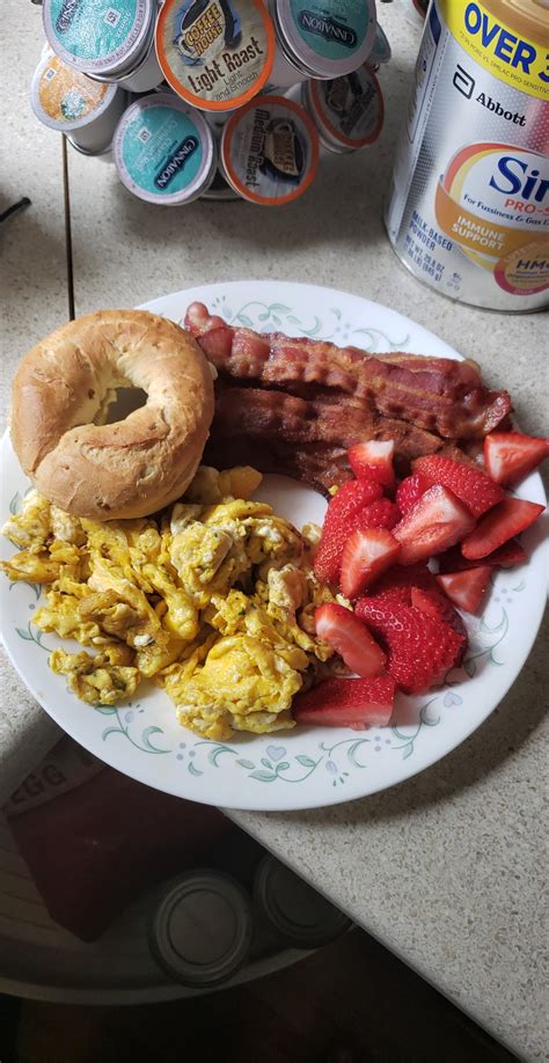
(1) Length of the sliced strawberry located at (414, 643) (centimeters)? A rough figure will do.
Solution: 5 centimeters
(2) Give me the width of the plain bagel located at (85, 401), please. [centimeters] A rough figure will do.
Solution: 10 centimeters
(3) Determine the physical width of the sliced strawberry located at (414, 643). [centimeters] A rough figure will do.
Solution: 3 centimeters
